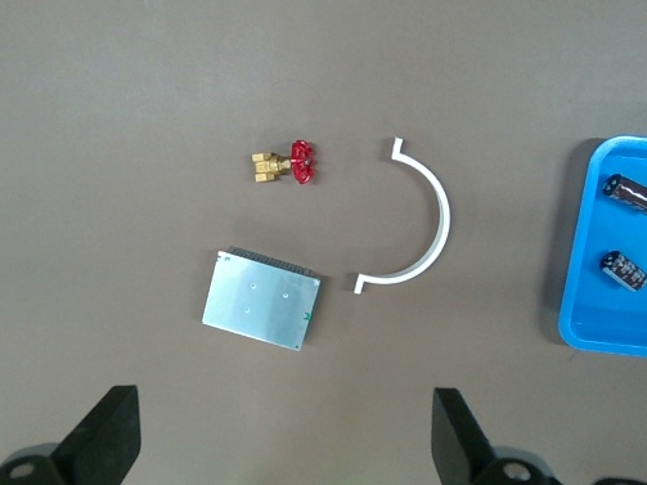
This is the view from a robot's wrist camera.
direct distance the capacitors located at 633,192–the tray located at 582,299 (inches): 5.8
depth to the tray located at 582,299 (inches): 25.1
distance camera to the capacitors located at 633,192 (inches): 22.8
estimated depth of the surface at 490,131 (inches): 23.7
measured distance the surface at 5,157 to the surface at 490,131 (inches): 24.3
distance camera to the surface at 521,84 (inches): 23.2
